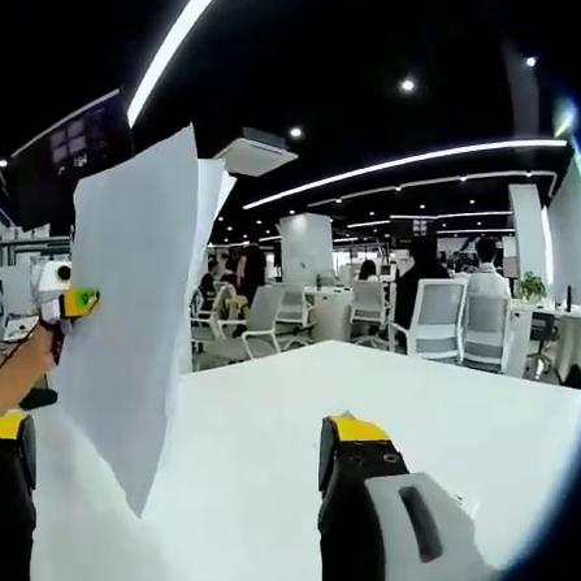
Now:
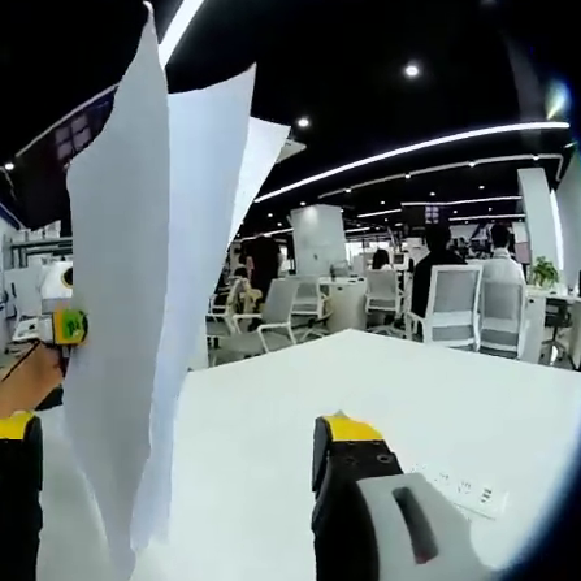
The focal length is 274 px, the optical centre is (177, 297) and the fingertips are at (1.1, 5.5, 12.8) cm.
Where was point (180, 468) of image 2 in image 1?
[170, 466]
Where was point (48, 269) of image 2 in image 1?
[41, 267]
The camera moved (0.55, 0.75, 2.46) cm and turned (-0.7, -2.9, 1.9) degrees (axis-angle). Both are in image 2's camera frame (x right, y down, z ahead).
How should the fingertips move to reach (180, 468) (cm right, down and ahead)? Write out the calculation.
In image 1: (170, 466)
Lens distortion: too large to triangulate
Estimated depth ≈ 32.4 cm
Right of the camera ≈ 0.4 cm
Down from the camera ≈ 23.5 cm
Offset = (right, down, depth) - fingertips = (0.4, 23.5, 32.4) - (1.1, 5.5, 12.8) = (-0.7, 18.0, 19.6) cm
Between the fingers? no
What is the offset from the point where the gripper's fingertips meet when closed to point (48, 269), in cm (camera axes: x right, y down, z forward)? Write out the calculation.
In image 1: (41, 267)
Lens distortion: too large to triangulate
Estimated depth ≈ 29.4 cm
Right of the camera ≈ -15.0 cm
Down from the camera ≈ -3.3 cm
Offset = (right, down, depth) - fingertips = (-15.0, -3.3, 29.4) - (1.1, 5.5, 12.8) = (-16.1, -8.8, 16.6) cm
Between the fingers? no
